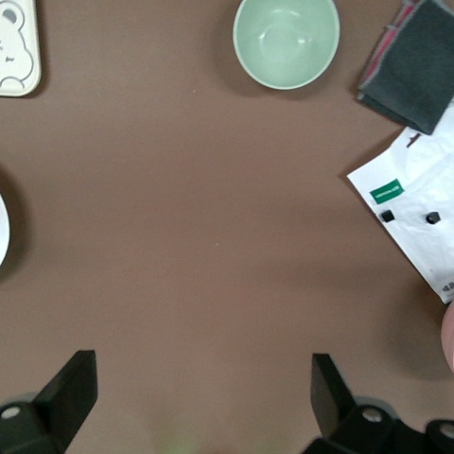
The end effector points straight at the pale green bowl at pixel (284,38) after shifting 3.2 inches right and 10.4 inches up.
Counting only the direction the gripper points, the pale green bowl at pixel (284,38) is ahead of the jaw tips by 12.8 inches.
